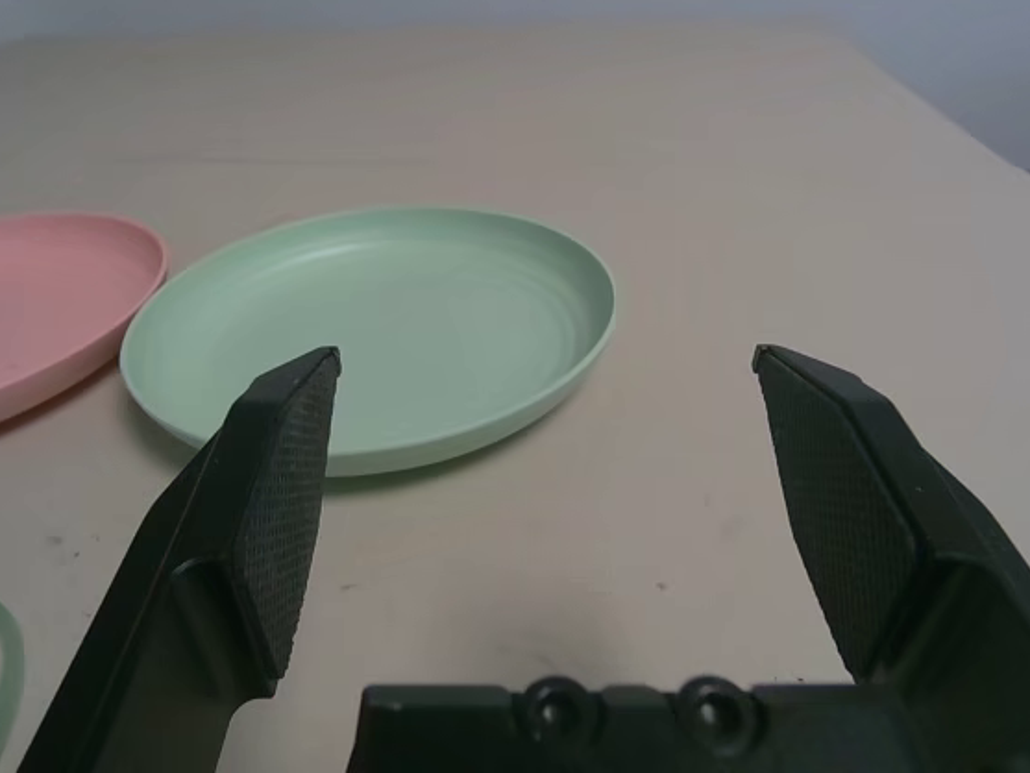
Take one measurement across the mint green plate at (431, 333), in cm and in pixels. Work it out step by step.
Real size ≈ 18.5 cm
Edge pixels: (122, 375), (613, 309)
Size in the image = √((613 − 122)² + (375 − 309)²) = 495 px
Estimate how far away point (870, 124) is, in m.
0.51
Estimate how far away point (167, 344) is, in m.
0.29
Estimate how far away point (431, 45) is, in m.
0.75
